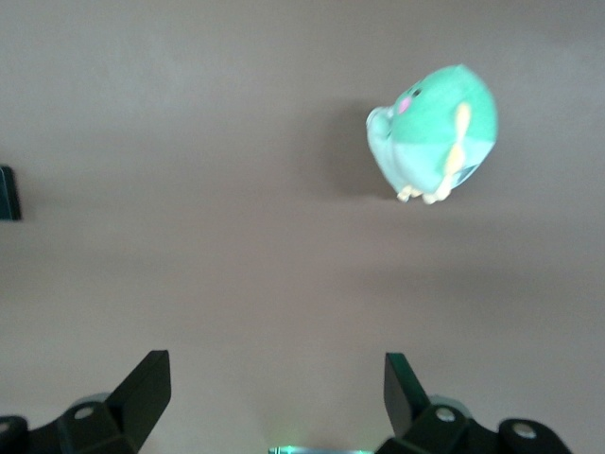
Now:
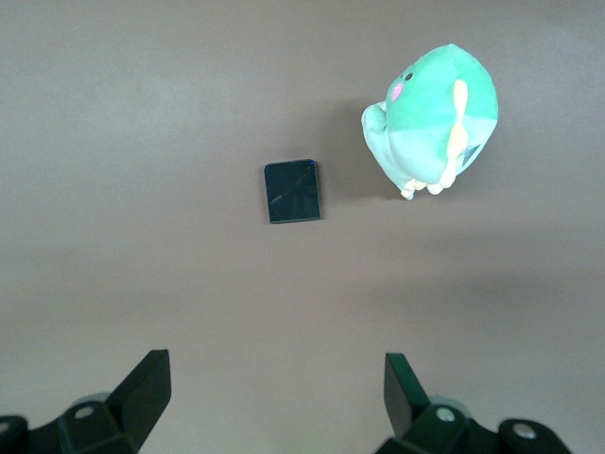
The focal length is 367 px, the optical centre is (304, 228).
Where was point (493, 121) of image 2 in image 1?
[491, 143]
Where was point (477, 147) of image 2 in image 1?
[473, 166]
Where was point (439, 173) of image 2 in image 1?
[435, 186]
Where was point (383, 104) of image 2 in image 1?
[389, 112]
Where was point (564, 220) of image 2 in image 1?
[547, 233]
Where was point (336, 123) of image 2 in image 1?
[342, 122]
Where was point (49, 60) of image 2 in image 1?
[63, 32]
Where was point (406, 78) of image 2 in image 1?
[413, 94]
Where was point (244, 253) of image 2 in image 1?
[243, 238]
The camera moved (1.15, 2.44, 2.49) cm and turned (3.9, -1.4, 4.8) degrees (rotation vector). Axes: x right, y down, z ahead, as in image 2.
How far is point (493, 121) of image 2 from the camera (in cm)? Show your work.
In image 1: (491, 143)
Lens distortion: small
Without the rotation = (491, 143) rotated by (-3.9, 1.4, -4.8) degrees = (493, 152)
Parallax in y = 152 - 121 = 31 px
Pixels from centre = 152 - 228 = -76 px
Depth = (focal length * move down - pixels from centre * move ahead) / parallax = (367 * 2.44 - (-76) * 2.49) / 31 = (895.48 - (-189.24)) / 31 = 1084.72 / 31 = 35.0 cm
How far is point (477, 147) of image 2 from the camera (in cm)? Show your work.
In image 1: (473, 166)
Lens distortion: small
Without the rotation = (473, 166) rotated by (-3.9, 1.4, -4.8) degrees = (477, 177)
Parallax in y = 177 - 147 = 30 px
Pixels from centre = 177 - 228 = -51 px
Depth = (focal length * move down - pixels from centre * move ahead) / parallax = (367 * 2.44 - (-51) * 2.49) / 30 = (895.48 - (-126.99)) / 30 = 1022.47 / 30 = 34.1 cm
